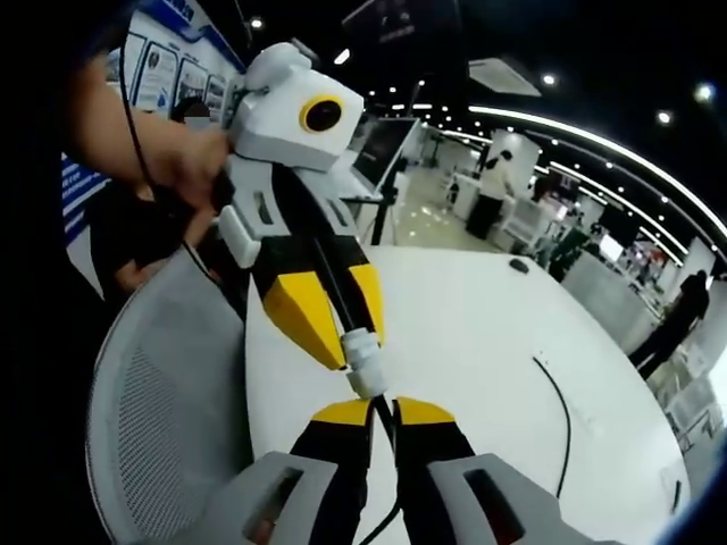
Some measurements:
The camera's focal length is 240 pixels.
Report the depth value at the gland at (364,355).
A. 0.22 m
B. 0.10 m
B.
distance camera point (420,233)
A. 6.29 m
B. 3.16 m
B.
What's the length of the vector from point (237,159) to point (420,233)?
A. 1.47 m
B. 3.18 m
B.
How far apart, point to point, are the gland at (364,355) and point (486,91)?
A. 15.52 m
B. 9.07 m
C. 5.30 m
C.
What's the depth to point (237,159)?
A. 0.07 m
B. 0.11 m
B.
